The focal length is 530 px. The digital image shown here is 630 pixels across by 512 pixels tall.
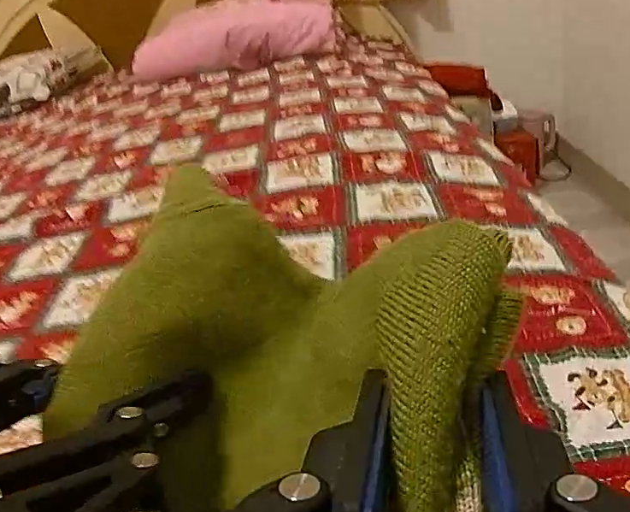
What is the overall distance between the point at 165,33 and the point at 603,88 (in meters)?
1.367

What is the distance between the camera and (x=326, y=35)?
1240 mm

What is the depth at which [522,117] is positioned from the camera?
176.2 cm

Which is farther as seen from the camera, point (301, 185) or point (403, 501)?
point (301, 185)

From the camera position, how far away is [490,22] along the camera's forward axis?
1686 mm

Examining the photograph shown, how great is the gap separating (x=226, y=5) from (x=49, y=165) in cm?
89.4

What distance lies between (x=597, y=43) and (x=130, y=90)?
4.737 ft

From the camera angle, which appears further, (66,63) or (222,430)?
(66,63)

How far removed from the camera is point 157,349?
0.576 feet

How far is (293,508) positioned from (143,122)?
969 millimetres

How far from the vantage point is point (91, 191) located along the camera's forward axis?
66.9 centimetres

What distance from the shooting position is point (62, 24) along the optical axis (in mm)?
1605

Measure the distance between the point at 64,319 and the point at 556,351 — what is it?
0.378 meters

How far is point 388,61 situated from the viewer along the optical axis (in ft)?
3.954

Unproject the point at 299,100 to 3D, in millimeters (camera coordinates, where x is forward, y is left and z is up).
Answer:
(888, 33, 267)

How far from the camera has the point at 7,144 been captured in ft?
3.525

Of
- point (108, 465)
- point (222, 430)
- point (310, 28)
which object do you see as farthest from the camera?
point (310, 28)

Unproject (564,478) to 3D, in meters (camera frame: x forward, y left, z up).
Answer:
(0.069, -0.037, -0.035)

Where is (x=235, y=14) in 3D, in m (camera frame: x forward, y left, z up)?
(1.264, 0.230, 0.617)

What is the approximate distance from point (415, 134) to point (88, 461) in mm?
632

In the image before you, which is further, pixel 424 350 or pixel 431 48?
pixel 431 48

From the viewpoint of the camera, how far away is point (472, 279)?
0.119 meters

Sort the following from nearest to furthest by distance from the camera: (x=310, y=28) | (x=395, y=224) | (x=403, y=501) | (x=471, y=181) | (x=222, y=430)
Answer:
(x=403, y=501)
(x=222, y=430)
(x=395, y=224)
(x=471, y=181)
(x=310, y=28)
